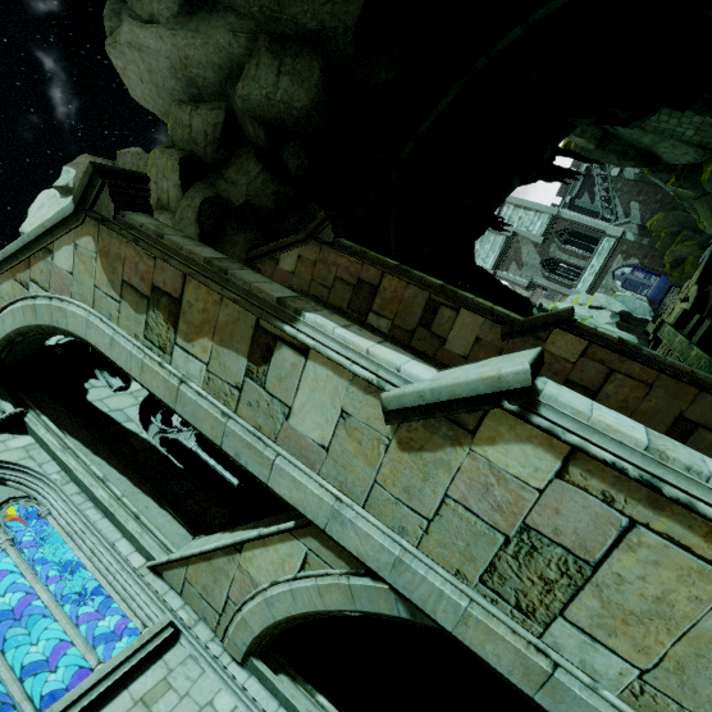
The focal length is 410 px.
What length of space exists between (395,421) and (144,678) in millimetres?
5580

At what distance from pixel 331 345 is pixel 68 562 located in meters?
9.17

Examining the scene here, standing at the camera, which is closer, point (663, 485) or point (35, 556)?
point (663, 485)

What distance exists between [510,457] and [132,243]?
5541 mm

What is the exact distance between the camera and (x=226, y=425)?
528 cm

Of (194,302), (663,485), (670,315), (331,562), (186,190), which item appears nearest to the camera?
(663,485)

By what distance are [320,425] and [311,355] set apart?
31.7 inches

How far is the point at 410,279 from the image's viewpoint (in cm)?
993

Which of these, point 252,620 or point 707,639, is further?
point 252,620

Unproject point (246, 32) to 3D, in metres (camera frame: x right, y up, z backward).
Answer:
(-2.72, 8.03, -10.23)

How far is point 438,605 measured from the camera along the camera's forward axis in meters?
4.14

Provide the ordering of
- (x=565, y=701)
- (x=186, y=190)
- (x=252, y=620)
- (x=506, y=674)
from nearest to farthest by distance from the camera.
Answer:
(x=565, y=701) < (x=506, y=674) < (x=252, y=620) < (x=186, y=190)

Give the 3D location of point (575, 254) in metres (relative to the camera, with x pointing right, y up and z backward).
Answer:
(23.21, 10.74, -44.01)

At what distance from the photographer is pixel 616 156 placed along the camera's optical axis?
25694 mm

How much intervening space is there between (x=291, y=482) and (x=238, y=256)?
8.99 m

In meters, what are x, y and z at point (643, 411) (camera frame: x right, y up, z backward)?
(5.55, -1.08, -8.03)

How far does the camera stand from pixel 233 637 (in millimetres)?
6166

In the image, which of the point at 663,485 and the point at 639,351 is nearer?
the point at 663,485

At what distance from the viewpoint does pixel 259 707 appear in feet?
19.0

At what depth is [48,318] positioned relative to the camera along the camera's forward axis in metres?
7.16

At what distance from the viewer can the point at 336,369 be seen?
4.35 metres

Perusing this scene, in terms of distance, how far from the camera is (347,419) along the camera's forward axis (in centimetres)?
439

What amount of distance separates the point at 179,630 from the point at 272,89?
11752 mm
